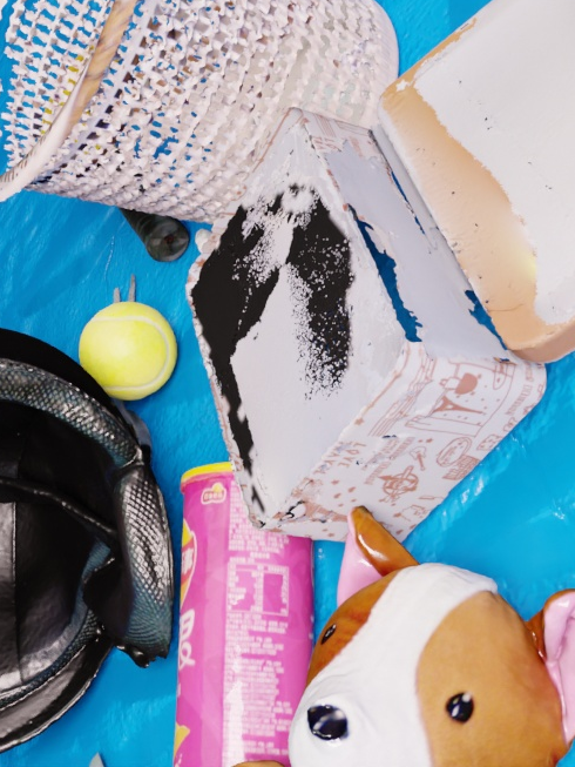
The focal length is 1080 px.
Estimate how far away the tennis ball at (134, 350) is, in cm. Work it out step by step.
Endpoints: (128, 300), (128, 401)
True size ≈ 6.7 cm
Size in the image = 401 - 300 = 101 px
Depth = focal length × true size / size in the image = 1080 × 6.7 / 101 = 71.6 cm
